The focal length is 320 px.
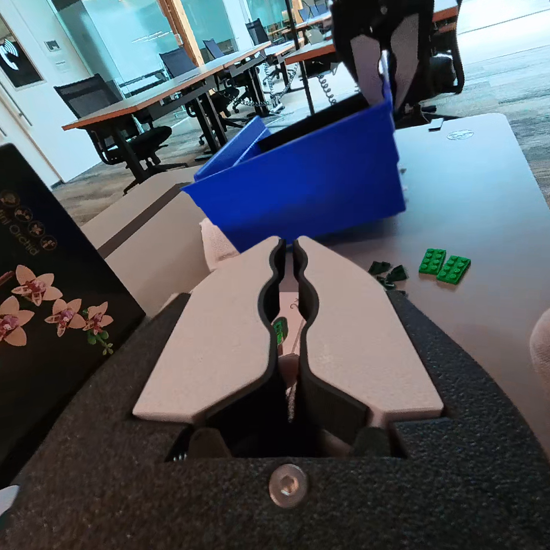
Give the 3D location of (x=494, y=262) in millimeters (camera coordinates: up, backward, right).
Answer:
(11, -261, 184)

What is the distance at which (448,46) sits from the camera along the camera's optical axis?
160.8 cm

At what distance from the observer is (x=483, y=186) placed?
0.346 meters

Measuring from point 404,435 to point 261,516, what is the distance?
0.095ft

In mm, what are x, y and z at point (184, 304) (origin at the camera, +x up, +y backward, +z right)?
(-8, -93, -25)

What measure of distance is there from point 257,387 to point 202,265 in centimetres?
34.7

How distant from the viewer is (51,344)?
270 millimetres

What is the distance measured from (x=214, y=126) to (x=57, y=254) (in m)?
3.434

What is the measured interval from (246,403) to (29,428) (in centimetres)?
27.6

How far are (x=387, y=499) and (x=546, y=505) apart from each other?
0.084 feet

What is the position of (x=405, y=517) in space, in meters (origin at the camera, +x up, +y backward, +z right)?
(-0.034, -0.047, 0.019)

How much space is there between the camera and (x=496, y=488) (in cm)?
5.2

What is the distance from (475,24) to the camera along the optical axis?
3.976 m

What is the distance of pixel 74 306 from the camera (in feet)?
0.939

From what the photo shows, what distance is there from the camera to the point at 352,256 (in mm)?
327

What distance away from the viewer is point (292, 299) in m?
0.303

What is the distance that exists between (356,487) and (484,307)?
0.762ft

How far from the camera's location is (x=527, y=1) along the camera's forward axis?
4079mm
